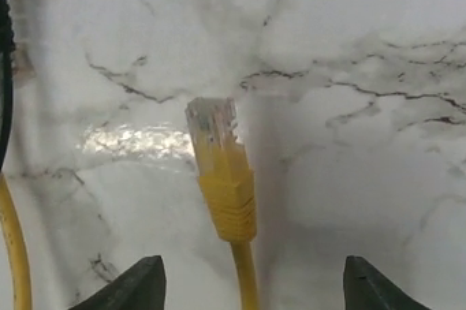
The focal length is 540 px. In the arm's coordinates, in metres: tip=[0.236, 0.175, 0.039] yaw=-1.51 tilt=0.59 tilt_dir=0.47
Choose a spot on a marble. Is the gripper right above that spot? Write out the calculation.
Marble: at (459, 58)
Where the gripper would land: (275, 237)
Gap right in the image ~ 0.050 m
Gap up in the image ~ 0.056 m
Image right, in the arm's axes = (cos(yaw), sin(yaw)) = (cos(-1.51), sin(-1.51)) = (0.061, -0.998)
Image up, in the arm's axes = (-sin(yaw), cos(yaw)) = (0.998, 0.061)
Move = gap right * image right + gap up * image up = 0.050 * (0.061, -0.998) + 0.056 * (0.998, 0.061) = (0.059, -0.046) m
Target = tip + move = (0.236, 0.175) + (0.059, -0.046) = (0.295, 0.129) m
Distance to move = sqrt(0.059**2 + (-0.046)**2) = 0.075 m
Lined up (within 0.02 m)? 0.075 >= 0.02, so no
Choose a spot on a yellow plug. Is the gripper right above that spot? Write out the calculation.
Yellow plug: at (226, 178)
Where the gripper would land: (275, 237)
Gap right in the image ~ -0.006 m
Gap up in the image ~ 0.026 m
Image right, in the arm's axes = (cos(yaw), sin(yaw)) = (cos(-1.51), sin(-1.51)) = (0.061, -0.998)
Image up, in the arm's axes = (-sin(yaw), cos(yaw)) = (0.998, 0.061)
Move = gap right * image right + gap up * image up = -0.006 * (0.061, -0.998) + 0.026 * (0.998, 0.061) = (0.026, 0.008) m
Target = tip + move = (0.236, 0.175) + (0.026, 0.008) = (0.262, 0.183) m
Distance to move = sqrt(0.026**2 + 0.008**2) = 0.027 m
Lined up (within 0.02 m)? 0.027 >= 0.02, so no
